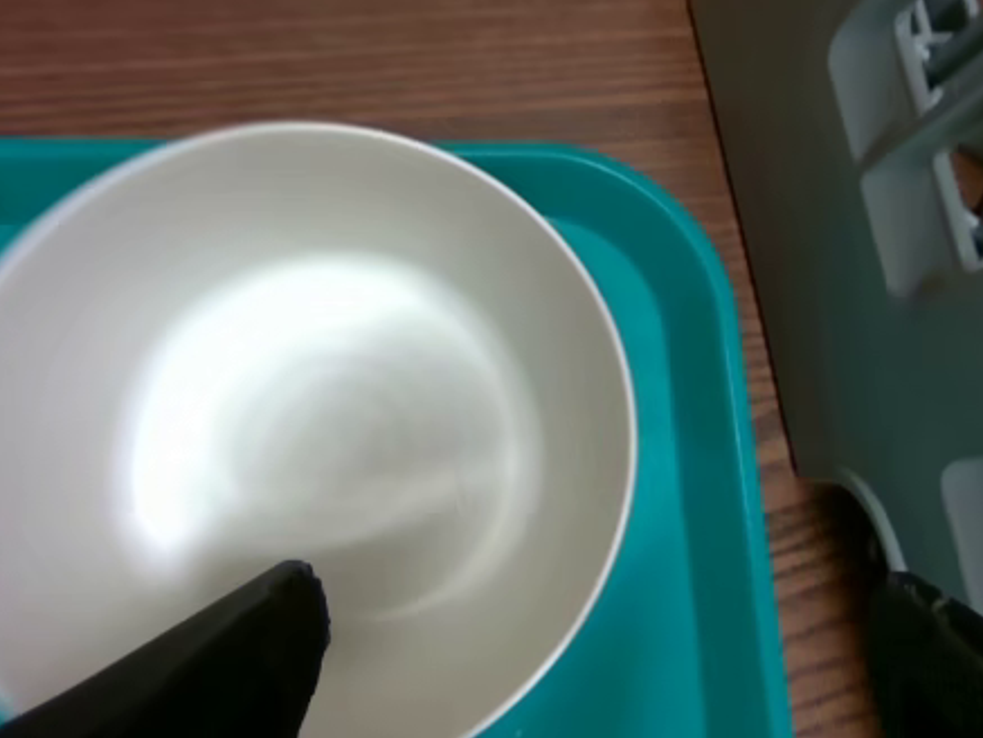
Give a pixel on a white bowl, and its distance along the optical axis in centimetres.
(284, 410), 15.6 centimetres
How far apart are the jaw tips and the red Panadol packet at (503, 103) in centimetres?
Not in this picture
